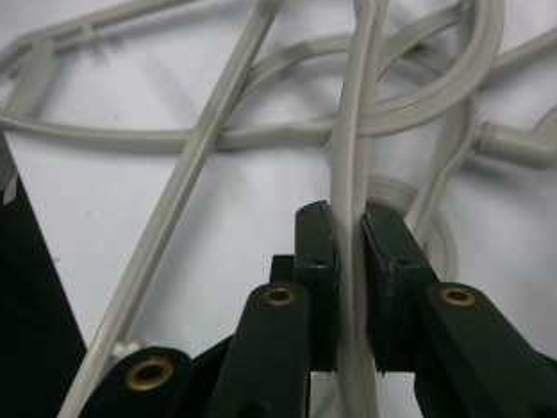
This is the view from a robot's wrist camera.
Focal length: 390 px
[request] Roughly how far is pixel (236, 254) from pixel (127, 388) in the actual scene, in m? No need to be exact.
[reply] Close to 0.10 m.
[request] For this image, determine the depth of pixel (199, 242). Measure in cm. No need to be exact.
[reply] Approximately 16 cm.
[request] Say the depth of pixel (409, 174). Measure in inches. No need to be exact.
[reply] 6 in from the camera.
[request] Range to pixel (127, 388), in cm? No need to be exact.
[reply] The camera is 5 cm from pixel (127, 388).
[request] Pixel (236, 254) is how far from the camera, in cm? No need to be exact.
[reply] It's roughly 16 cm from the lens.
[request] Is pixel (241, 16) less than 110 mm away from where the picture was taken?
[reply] no
